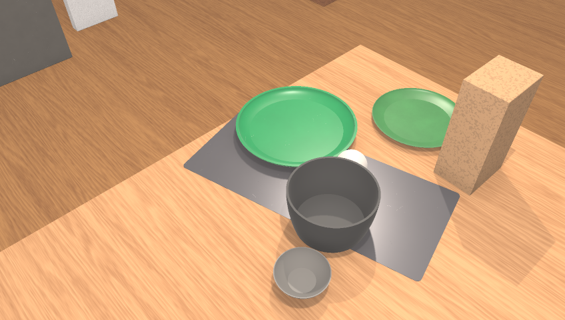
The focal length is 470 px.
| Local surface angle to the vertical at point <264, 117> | 90° |
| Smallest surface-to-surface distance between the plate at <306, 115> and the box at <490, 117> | 15.2 centimetres |
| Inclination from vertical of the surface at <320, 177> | 9° |
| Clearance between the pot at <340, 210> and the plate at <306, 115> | 4.8 centimetres |
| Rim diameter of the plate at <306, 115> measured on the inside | 22.7 centimetres |
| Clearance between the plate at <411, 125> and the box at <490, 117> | 1.4 centimetres |
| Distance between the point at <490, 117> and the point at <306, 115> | 36.5 centimetres |
